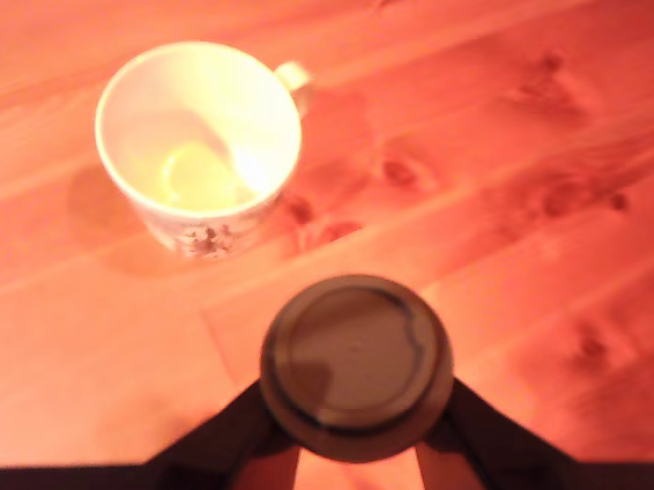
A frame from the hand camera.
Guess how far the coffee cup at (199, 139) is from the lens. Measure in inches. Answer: ~11.4 inches
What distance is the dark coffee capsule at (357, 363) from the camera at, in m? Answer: ~0.095 metres
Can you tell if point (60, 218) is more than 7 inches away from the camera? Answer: Yes
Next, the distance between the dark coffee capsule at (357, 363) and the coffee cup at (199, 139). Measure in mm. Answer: ~223 millimetres
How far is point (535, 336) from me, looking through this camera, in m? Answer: ~0.303 metres
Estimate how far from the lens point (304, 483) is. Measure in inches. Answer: ~10.1 inches
